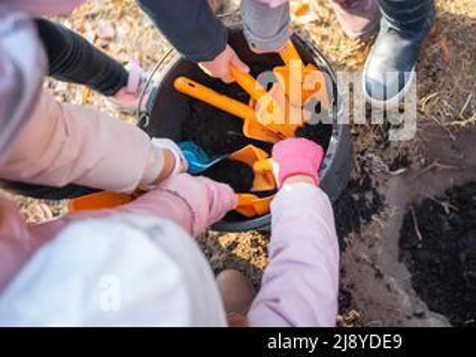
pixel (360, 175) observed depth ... 61.9 in.
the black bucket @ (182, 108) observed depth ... 59.6 in.
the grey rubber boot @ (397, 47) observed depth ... 62.1 in.
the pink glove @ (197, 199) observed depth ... 49.8 in.
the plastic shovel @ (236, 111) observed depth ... 58.6 in.
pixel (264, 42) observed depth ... 52.5 in.
